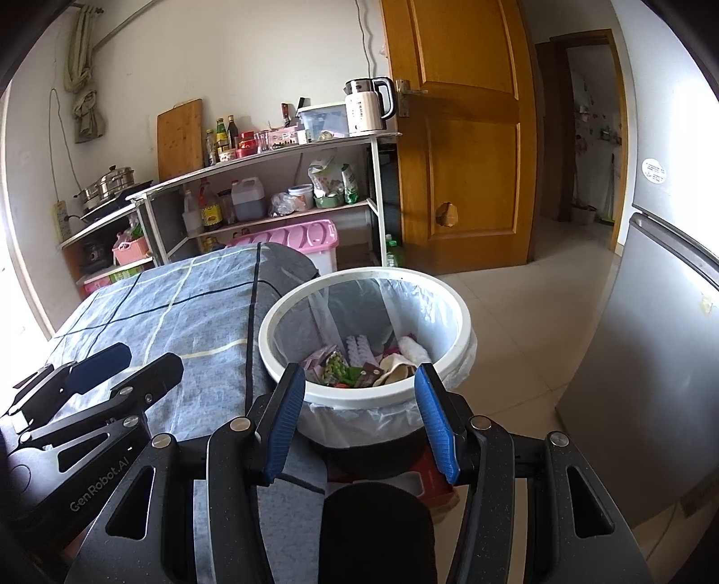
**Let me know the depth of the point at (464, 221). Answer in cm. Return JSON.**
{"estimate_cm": 126}

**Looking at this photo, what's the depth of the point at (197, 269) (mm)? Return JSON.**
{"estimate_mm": 505}

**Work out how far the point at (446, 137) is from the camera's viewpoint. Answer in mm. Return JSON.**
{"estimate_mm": 1032}

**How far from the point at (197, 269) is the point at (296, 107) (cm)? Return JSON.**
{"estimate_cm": 115}

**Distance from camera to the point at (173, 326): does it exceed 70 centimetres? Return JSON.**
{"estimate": false}

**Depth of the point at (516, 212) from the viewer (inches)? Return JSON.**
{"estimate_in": 49}

